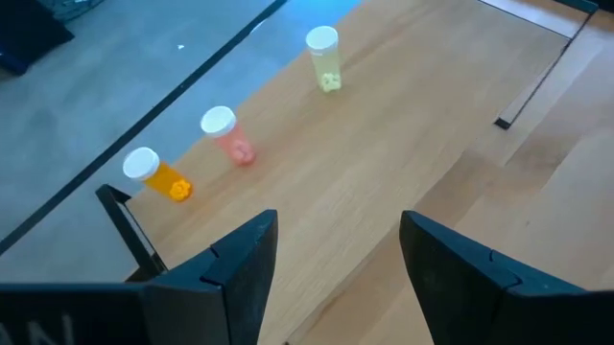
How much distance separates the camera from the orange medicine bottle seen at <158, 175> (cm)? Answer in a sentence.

The orange medicine bottle seen at <158, 175> sits 25 cm from the camera.

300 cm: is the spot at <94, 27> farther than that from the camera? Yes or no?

no

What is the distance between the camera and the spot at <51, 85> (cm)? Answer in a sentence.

The spot at <51, 85> has a depth from the camera of 194 cm.

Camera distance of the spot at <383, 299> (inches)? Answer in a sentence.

In camera coordinates, the spot at <383, 299> has a depth of 14 in.

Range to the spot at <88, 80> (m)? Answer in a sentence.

The camera is separated from the spot at <88, 80> by 1.89 m.

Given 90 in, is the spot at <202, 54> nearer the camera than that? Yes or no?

yes

